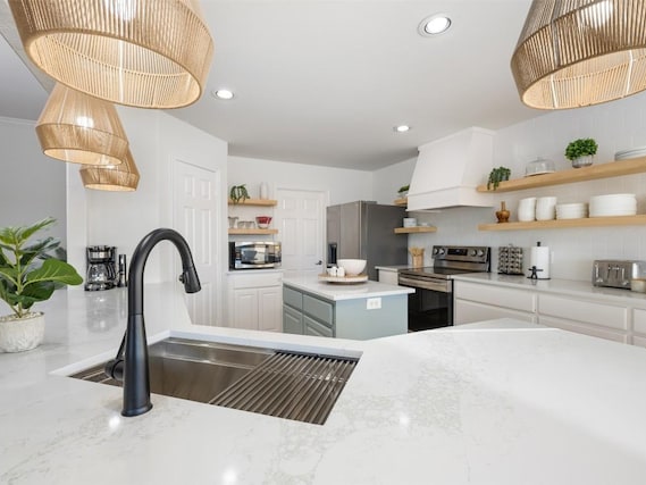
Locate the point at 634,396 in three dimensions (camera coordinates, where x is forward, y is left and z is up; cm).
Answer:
(73, -71, -35)

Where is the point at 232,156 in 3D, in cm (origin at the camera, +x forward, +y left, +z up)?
(444, 129, 122)

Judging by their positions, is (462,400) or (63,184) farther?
(63,184)

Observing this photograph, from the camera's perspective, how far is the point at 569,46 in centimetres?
79

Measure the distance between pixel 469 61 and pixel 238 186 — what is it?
9.84 feet

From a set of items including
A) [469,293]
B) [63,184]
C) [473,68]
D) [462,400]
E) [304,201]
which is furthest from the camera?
[304,201]

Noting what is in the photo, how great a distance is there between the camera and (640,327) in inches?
78.0

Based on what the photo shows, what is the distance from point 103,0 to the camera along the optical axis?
25.0 inches

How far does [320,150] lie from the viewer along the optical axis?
4.22m

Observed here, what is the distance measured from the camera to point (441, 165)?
3623mm

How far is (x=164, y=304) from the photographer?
5.72 ft

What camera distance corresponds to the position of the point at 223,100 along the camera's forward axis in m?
2.73

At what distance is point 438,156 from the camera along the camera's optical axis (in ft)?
12.1

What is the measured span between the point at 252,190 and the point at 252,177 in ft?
0.61

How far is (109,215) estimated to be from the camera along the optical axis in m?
2.75

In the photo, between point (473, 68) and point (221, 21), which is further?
point (473, 68)

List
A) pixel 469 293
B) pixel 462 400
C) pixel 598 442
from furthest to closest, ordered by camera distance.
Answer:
1. pixel 469 293
2. pixel 462 400
3. pixel 598 442

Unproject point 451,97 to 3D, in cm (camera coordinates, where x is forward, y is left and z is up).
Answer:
(267, -107, 122)

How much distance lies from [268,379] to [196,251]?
2818 mm

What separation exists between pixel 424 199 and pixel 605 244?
1.68m

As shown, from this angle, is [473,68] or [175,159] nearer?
[473,68]

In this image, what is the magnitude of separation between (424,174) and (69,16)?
3.65 m

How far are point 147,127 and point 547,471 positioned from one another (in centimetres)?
337
